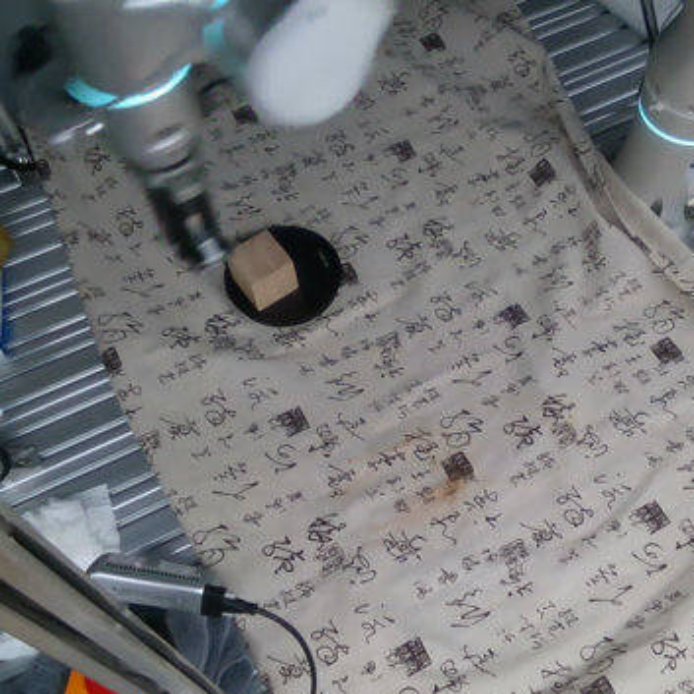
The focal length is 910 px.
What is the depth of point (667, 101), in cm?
104.1
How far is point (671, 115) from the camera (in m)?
1.05
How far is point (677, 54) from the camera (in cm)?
99.0
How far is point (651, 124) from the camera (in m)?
1.09
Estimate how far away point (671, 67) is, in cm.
100.7
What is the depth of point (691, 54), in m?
0.97
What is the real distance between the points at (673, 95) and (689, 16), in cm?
9.9
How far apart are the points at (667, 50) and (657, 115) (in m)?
0.09
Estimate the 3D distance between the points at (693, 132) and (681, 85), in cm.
7.0
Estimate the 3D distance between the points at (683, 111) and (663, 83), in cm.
3.9
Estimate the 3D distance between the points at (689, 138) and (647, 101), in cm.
6.6
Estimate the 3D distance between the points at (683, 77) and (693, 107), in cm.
4.0
